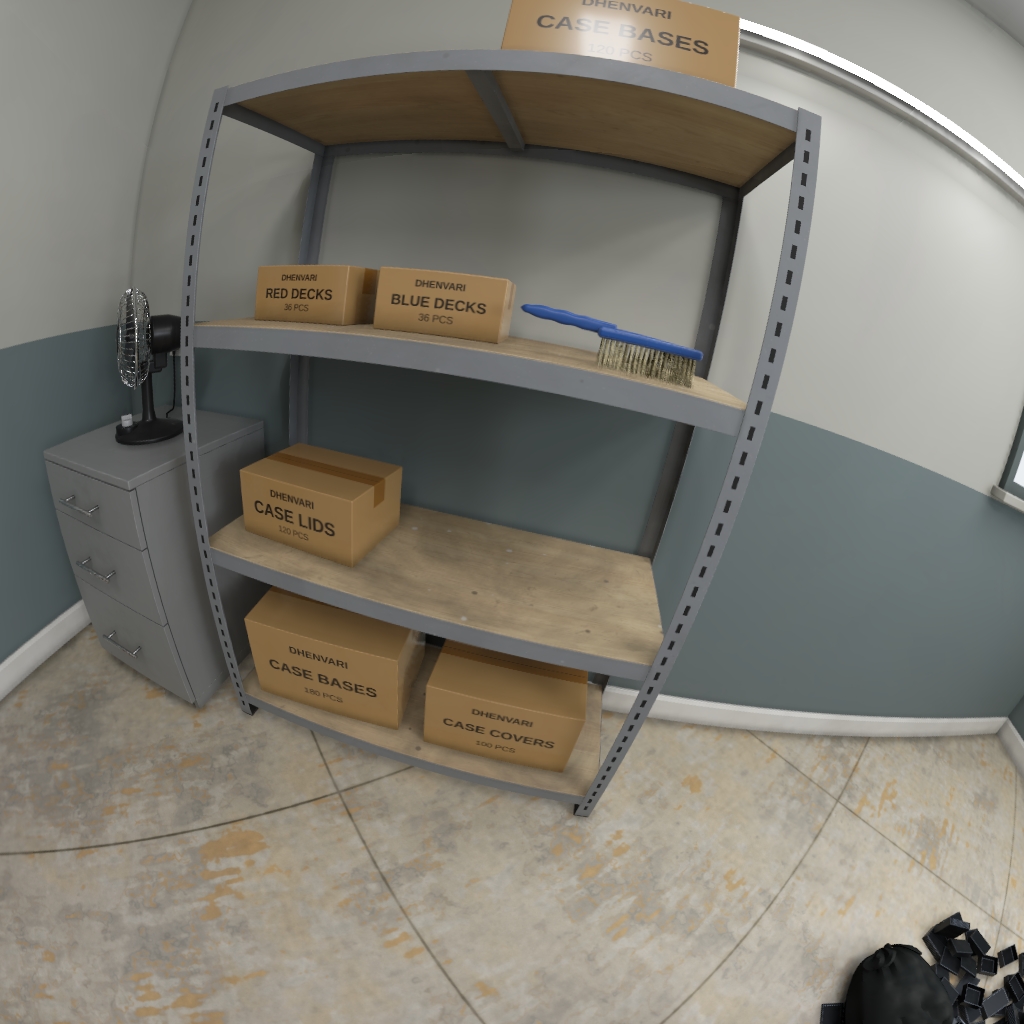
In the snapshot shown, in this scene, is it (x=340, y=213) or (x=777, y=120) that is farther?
(x=340, y=213)

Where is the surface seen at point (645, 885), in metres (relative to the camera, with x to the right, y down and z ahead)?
(0.320, 0.894, 0.823)

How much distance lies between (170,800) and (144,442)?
2.951ft

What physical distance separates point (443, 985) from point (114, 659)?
4.457 ft

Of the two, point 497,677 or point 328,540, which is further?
point 497,677

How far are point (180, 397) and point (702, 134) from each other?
1.562m

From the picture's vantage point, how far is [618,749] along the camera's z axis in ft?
2.854

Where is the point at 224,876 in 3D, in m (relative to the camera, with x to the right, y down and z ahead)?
(-0.635, 0.805, 0.654)

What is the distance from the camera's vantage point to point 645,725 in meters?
1.321

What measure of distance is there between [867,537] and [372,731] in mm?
1417

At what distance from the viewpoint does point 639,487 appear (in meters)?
1.079

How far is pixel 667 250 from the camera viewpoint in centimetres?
85.1

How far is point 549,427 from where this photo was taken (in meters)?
1.059

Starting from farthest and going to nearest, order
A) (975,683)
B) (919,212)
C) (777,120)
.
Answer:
1. (975,683)
2. (919,212)
3. (777,120)

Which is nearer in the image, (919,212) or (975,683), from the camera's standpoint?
(919,212)

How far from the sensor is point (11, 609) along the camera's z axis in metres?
0.809

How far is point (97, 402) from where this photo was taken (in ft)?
3.554

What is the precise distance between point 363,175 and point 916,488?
5.405 ft

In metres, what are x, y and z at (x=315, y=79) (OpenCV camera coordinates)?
(-0.310, -0.683, 0.454)

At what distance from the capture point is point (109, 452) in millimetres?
827

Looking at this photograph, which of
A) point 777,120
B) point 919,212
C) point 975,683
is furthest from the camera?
point 975,683

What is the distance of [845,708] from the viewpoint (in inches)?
49.08

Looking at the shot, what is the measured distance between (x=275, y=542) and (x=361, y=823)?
0.695 meters
